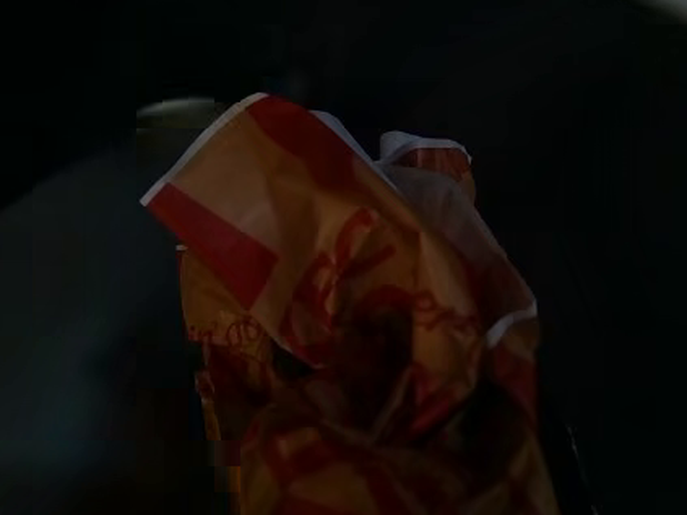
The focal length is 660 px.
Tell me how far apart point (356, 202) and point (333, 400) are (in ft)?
0.068

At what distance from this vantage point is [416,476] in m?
0.066

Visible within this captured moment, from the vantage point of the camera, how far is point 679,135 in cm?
58.0

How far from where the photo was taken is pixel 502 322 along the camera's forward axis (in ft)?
0.224

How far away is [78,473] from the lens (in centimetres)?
14.1

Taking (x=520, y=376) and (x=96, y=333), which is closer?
(x=520, y=376)

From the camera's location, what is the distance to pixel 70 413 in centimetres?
14.9

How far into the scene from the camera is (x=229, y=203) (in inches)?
2.80

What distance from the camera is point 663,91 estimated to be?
1.888 feet

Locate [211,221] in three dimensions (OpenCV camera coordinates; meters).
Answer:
(-0.014, -0.004, 0.072)

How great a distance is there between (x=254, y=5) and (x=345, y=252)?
0.583 metres

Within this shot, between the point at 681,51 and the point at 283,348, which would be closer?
the point at 283,348

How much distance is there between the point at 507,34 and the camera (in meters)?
0.578

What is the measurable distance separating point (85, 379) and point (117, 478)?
0.075 feet

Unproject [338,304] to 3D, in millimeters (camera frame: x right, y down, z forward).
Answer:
(-1, 5, 70)

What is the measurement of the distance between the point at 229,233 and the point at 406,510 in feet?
0.108

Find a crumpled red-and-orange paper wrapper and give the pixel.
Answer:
(348, 322)
